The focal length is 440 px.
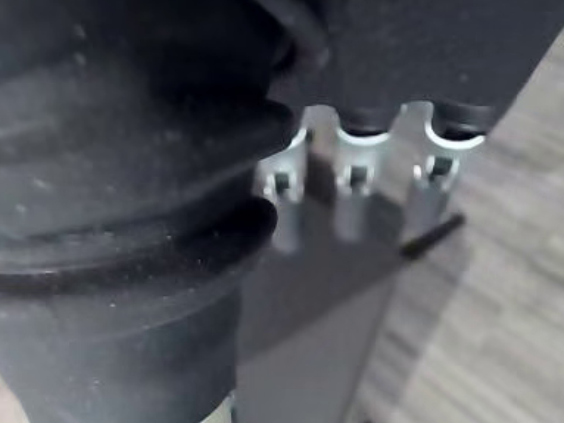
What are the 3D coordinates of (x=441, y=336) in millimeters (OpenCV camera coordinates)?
(344, 270, 915)

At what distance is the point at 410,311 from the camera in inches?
37.99

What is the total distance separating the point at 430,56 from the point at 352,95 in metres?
0.02

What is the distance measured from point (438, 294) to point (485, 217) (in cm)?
21.2

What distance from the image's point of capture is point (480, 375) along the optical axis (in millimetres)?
866

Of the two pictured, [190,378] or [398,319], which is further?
[398,319]

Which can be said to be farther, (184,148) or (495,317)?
(495,317)

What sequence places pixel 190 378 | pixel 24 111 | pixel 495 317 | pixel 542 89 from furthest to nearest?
pixel 495 317
pixel 542 89
pixel 190 378
pixel 24 111

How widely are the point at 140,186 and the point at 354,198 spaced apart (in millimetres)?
148

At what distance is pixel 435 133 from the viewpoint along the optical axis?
13.8 cm

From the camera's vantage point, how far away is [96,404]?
0.06 meters

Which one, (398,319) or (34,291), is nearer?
(34,291)

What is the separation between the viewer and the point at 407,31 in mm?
70

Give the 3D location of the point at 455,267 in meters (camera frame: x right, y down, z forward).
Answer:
(0.337, 0.108, 0.831)

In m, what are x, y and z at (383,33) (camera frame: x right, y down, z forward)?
(0.015, -0.027, 0.070)

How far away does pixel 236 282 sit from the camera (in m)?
0.06

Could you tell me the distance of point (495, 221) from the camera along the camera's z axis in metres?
0.74

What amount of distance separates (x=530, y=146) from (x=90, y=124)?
28.73 inches

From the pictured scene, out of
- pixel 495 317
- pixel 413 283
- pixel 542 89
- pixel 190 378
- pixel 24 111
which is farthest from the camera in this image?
pixel 413 283

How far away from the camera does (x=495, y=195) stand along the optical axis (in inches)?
28.49

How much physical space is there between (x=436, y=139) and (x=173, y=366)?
0.11 meters

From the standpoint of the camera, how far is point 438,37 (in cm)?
7.2
